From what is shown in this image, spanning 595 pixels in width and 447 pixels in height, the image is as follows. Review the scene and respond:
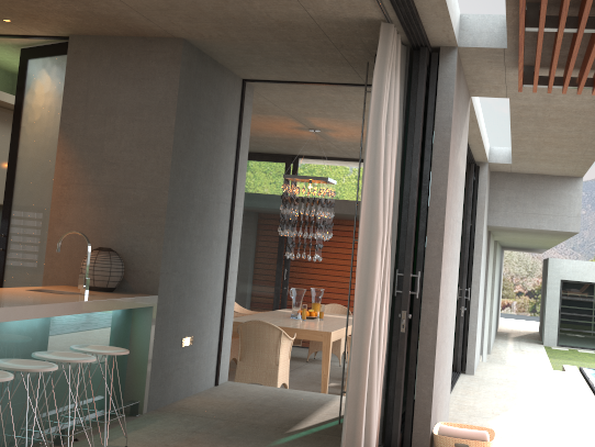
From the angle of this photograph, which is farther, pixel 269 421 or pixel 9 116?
pixel 9 116

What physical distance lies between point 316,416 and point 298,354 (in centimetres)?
736

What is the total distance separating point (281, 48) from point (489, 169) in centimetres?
873

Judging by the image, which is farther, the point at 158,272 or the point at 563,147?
the point at 563,147

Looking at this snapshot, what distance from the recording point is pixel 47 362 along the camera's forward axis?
5.30m

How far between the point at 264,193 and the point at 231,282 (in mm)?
7330

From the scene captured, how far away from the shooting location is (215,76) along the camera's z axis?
28.0 feet

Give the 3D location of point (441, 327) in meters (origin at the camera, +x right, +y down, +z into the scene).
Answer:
(1.10, 0.79, 7.55)

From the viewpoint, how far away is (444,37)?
692 cm

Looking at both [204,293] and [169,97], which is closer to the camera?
[169,97]

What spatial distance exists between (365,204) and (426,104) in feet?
4.56

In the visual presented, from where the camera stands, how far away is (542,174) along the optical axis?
16.4 meters

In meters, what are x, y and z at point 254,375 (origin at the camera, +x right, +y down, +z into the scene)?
(-0.47, 1.60, 10.46)

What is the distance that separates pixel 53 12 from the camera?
7101 mm

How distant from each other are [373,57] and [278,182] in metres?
9.00

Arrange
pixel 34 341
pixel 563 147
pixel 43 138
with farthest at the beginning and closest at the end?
pixel 563 147 > pixel 43 138 > pixel 34 341

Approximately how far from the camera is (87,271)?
6.88 m

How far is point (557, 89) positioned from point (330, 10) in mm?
3026

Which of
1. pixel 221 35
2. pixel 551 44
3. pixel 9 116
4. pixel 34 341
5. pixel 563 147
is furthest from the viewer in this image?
pixel 563 147

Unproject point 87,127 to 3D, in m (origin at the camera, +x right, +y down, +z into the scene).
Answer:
(-1.71, -0.78, 7.79)

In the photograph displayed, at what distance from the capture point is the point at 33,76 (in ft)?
27.8

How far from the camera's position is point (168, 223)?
769 centimetres

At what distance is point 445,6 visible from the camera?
19.8ft
